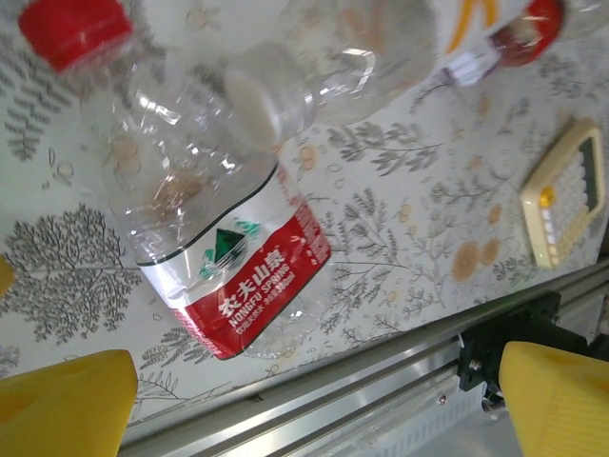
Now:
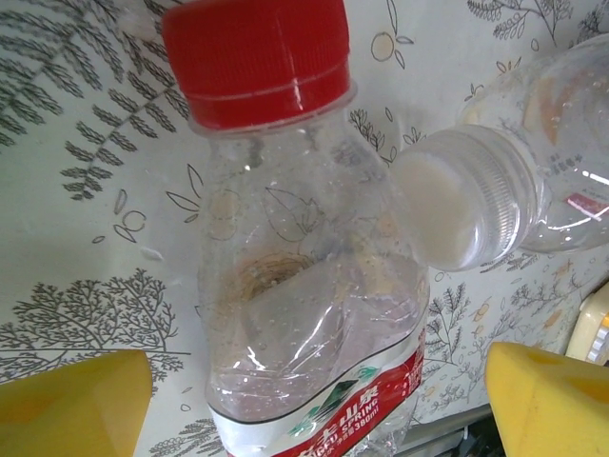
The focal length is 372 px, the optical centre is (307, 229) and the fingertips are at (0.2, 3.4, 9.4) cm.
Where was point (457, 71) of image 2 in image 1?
[266, 20]
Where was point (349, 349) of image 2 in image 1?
[210, 198]
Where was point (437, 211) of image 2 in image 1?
[248, 104]
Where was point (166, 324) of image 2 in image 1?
[115, 245]
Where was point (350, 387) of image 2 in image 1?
[240, 240]
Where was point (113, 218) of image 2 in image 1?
[51, 169]
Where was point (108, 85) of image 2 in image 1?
[18, 83]
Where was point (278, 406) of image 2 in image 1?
[169, 241]
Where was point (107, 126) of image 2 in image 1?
[26, 108]
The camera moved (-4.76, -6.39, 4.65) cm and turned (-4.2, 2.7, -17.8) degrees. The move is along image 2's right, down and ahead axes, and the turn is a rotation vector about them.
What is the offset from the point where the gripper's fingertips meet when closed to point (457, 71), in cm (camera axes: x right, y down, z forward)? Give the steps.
In image 1: (266, 20)
Lens distortion: small
Corrected for the turn = (266, 20) rotated by (4.2, -2.7, 17.8) degrees = (320, -23)
Shift in x = 320 - 457 = -137 px
Pixels from centre = 320 - 307 = 13 px
Depth = (focal length * move right - pixels from centre * move ahead) / shift = (372 * (-4.76) - 13 * 4.65) / (-137) = (-1770.72 - 60.45) / (-137) = -1831.17 / (-137) = 13.4 cm
Right of the camera = (x - centre x) * depth / focal length = (457 - 307) * 13.4 / 372 = 5.4 cm
Down from the camera = (y - centre y) * depth / focal length = (71 - 229) * 13.4 / 372 = -5.7 cm
Offset = (right, down, depth) - fingertips = (5.4, -5.7, 13.4) - (0.2, 3.4, 9.4) = (5.2, -9.1, 4.0) cm
Between the fingers? no
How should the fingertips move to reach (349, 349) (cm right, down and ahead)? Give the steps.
In image 1: (210, 198)
Lens distortion: small
Corrected for the turn = (210, 198) rotated by (4.2, -2.7, 17.8) degrees = (209, 138)
Shift in y = 138 - 349 = -211 px
Pixels from centre = 138 - 229 = -91 px
Depth = (focal length * move down - pixels from centre * move ahead) / shift = (372 * (-6.39) - (-91) * 4.65) / (-211) = (-2377.08 - (-423.15)) / (-211) = -1953.93 / (-211) = 9.3 cm
Right of the camera = (x - centre x) * depth / focal length = (349 - 307) * 9.3 / 372 = 1.1 cm
Down from the camera = (y - centre y) * depth / focal length = (349 - 229) * 9.3 / 372 = 3.0 cm
Offset = (right, down, depth) - fingertips = (1.1, 3.0, 9.3) - (0.2, 3.4, 9.4) = (0.9, -0.4, -0.1) cm
Between the fingers? yes
